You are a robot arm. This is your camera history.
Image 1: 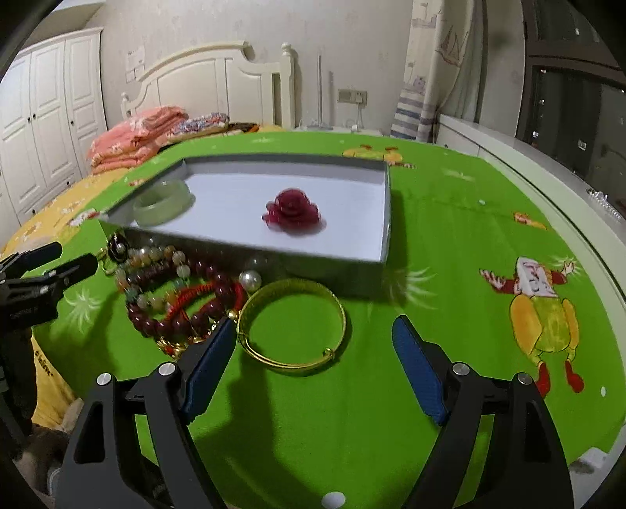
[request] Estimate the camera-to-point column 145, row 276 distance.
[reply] 15.3cm
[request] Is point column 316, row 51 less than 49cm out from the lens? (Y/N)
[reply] N
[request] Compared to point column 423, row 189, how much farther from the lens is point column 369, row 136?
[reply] 20.6cm
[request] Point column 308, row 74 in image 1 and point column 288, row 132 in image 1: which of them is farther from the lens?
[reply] point column 308, row 74 in image 1
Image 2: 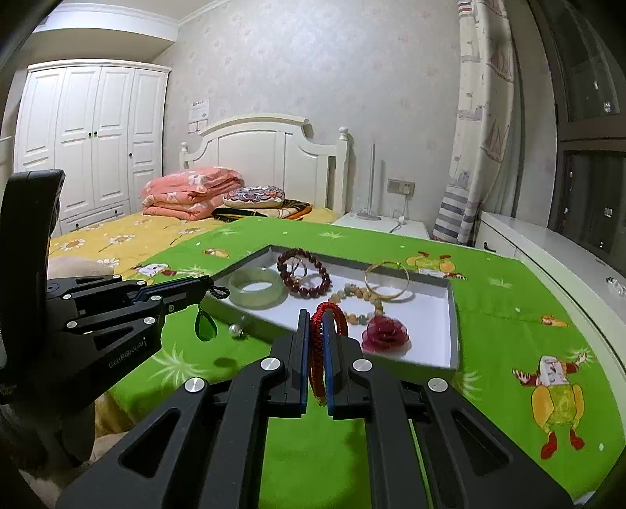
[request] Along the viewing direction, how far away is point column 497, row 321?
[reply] 25.2cm
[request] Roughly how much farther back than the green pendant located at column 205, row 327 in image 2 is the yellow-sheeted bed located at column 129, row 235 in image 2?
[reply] 90.1cm
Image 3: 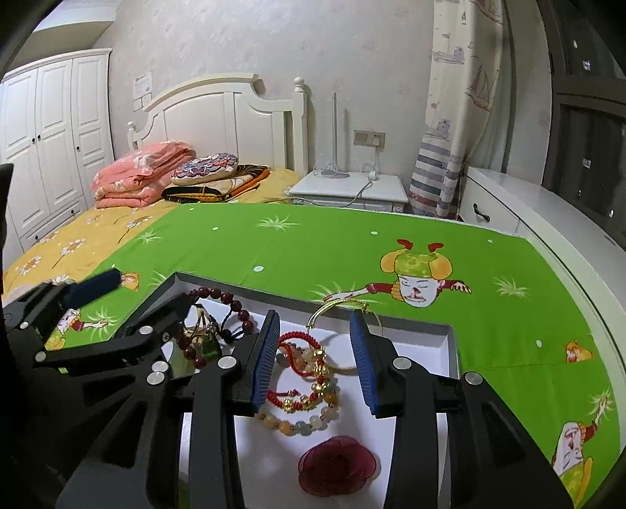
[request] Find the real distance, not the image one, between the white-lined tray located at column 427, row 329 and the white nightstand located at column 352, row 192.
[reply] 90.2cm
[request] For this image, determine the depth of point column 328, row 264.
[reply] 30.8cm
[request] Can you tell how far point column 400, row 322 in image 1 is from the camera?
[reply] 10.3cm
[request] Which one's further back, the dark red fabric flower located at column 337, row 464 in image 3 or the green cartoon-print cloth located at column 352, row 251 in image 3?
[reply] the green cartoon-print cloth
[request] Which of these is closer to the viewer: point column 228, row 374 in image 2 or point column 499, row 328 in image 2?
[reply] point column 228, row 374 in image 2
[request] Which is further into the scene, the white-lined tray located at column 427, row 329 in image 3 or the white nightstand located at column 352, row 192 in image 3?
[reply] the white nightstand
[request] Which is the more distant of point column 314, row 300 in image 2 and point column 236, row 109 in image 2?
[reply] point column 236, row 109 in image 2
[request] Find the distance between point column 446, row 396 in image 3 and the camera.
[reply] 6.2cm
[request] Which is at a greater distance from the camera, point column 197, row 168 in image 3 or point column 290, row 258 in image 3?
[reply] point column 197, row 168 in image 3
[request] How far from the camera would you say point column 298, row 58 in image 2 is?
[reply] 132.1cm
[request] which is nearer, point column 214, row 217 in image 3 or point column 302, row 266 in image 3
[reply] point column 302, row 266 in image 3
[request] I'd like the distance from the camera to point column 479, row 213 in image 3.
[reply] 59.9cm
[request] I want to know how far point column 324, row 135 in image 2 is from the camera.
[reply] 146.7cm
